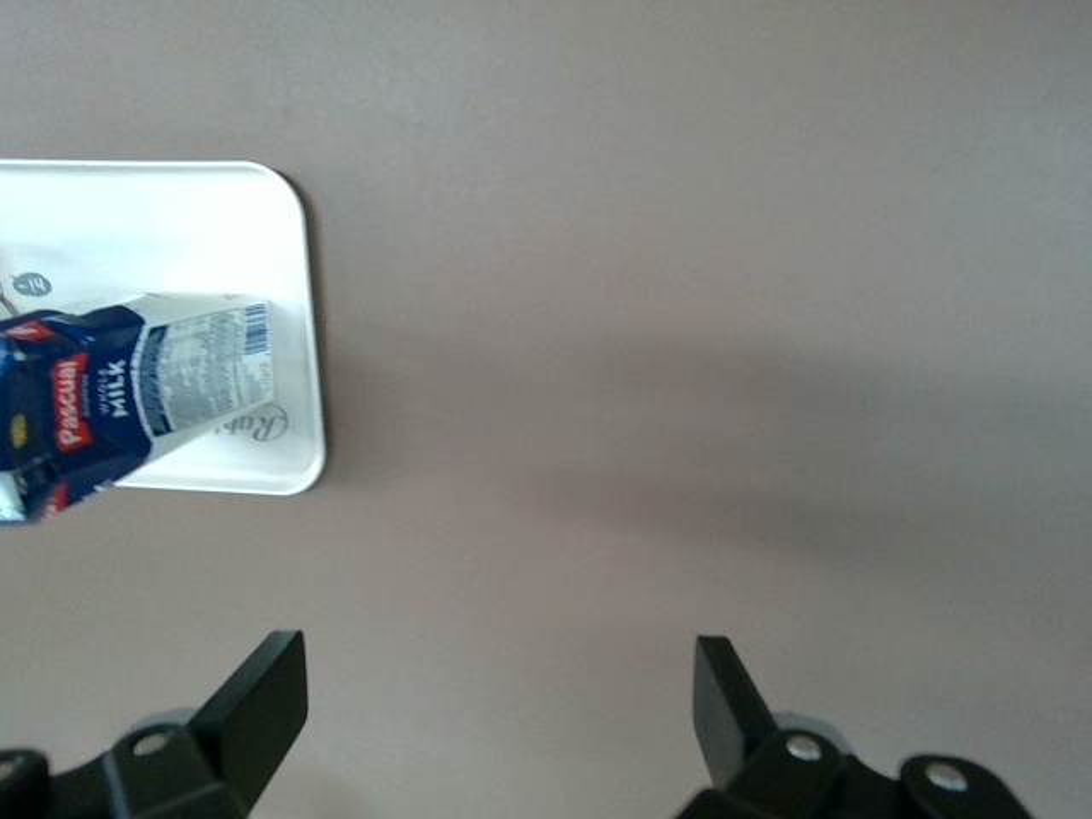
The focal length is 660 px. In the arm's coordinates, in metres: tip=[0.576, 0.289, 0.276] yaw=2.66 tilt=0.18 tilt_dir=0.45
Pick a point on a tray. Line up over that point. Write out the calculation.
Tray: at (96, 234)
Spot straight below the gripper: (575, 394)
Offset right in the image ≈ -0.313 m
Offset up in the image ≈ 0.104 m
Image right, in the arm's axes = (cos(yaw), sin(yaw)) = (cos(2.66), sin(2.66)) = (-0.886, 0.463)
Image up, in the arm's axes = (-sin(yaw), cos(yaw)) = (-0.463, -0.886)
Move = offset right * image right + offset up * image up = -0.313 * (-0.886, 0.463) + 0.104 * (-0.463, -0.886) = (0.229, -0.237) m
New position = tip + move = (0.576, 0.289) + (0.229, -0.237) = (0.805, 0.052) m
Distance to move = sqrt(0.229^2 + (-0.237)^2) = 0.330 m
Lined up already (within 0.02 m)? 0.330 >= 0.02, so no
